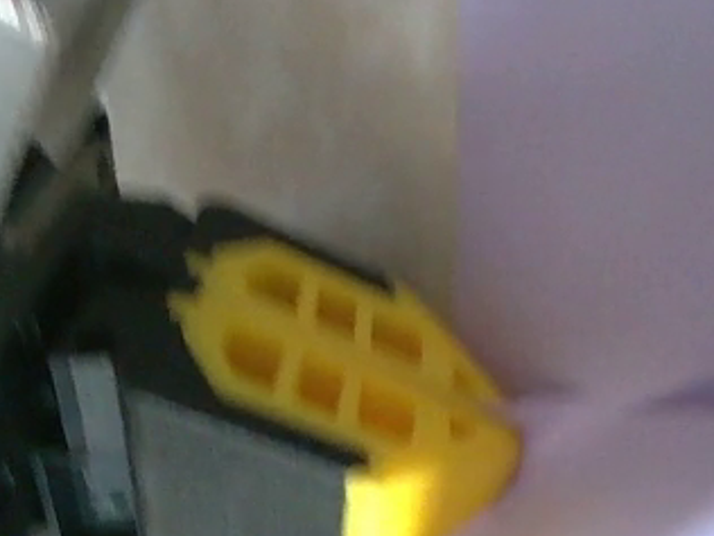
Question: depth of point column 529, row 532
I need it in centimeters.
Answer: 16.2 cm

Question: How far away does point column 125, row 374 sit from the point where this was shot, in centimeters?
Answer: 12.9 cm

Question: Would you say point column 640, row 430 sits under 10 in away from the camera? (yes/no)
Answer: yes

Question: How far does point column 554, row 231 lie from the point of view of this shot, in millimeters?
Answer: 155 mm

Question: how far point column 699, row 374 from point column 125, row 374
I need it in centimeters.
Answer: 8.7 cm

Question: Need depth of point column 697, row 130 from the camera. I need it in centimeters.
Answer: 13.5 cm

